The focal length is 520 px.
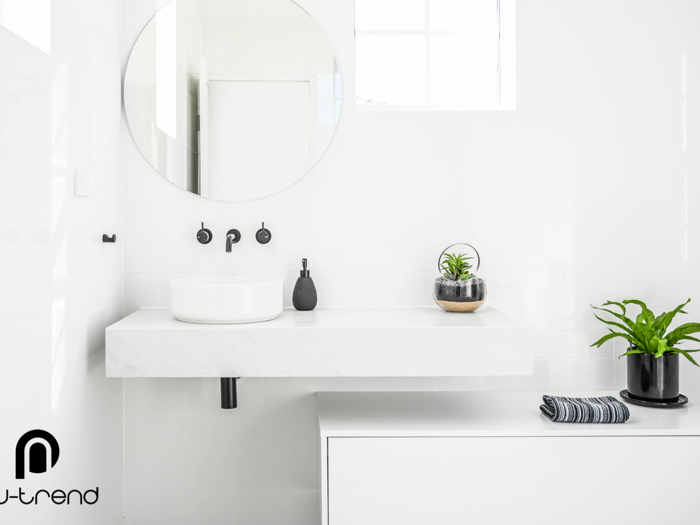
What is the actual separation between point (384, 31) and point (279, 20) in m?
0.45

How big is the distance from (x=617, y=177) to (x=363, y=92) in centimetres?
107

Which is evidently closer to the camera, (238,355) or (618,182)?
(238,355)

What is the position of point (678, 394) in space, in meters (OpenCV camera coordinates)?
(1.17, 0.47, 1.83)

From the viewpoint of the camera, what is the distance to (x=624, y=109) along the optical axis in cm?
200

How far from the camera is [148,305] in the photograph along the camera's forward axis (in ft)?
6.59

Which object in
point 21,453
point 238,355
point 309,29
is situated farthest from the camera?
point 309,29

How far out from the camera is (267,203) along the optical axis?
2.00 meters

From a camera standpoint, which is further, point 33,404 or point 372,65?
point 372,65

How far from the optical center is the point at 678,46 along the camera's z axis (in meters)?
2.00

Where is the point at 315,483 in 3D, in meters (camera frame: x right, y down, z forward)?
(-0.14, 0.87, 2.04)

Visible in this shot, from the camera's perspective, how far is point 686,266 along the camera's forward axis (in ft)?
6.61

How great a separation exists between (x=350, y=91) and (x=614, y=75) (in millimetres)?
1030

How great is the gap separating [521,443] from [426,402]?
0.39m

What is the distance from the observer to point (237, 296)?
1.59 metres

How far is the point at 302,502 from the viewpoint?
2022 mm

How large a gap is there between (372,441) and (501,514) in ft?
1.46

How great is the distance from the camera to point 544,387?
203 cm

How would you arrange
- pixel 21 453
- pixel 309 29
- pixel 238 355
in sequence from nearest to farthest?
1. pixel 21 453
2. pixel 238 355
3. pixel 309 29

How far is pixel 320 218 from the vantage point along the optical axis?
78.8 inches

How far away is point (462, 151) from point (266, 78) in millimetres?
810

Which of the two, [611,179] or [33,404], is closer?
[33,404]

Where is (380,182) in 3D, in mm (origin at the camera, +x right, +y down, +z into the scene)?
(120, -309, 2003)
